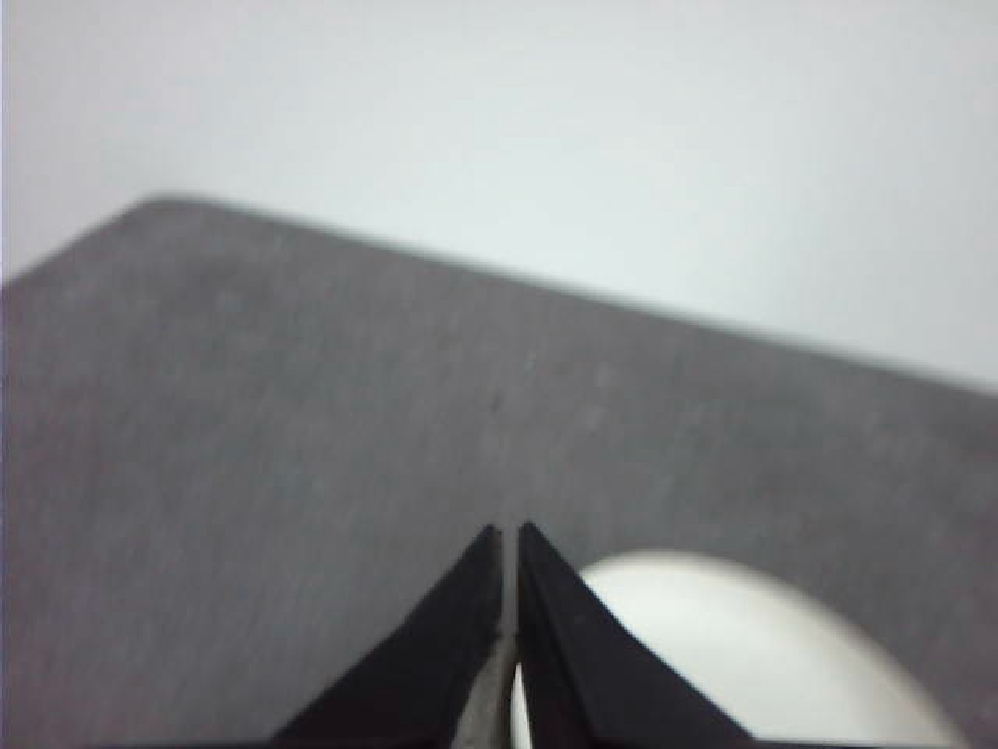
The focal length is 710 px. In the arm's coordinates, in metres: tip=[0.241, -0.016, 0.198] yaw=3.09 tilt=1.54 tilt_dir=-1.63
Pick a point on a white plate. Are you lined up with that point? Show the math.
White plate: at (733, 657)
Spot straight below the gripper: below the image
Error right in the image ≈ 0.157 m
Error up in the image ≈ 0.178 m
Image right, in the arm's axes = (cos(yaw), sin(yaw)) = (cos(3.09), sin(3.09)) = (-0.999, 0.052)
Image up, in the arm's axes = (-sin(yaw), cos(yaw)) = (-0.052, -0.999)
Move = error right * image right + error up * image up = 0.157 * (-0.999, 0.052) + 0.178 * (-0.052, -0.999) = (-0.166, -0.170) m
New position = tip + move = (0.241, -0.016) + (-0.166, -0.170) = (0.075, -0.186) m
Length of the move = sqrt((-0.166)^2 + (-0.170)^2) = 0.238 m
Lined up (within 0.02 m)? 0.238 >= 0.02, so no
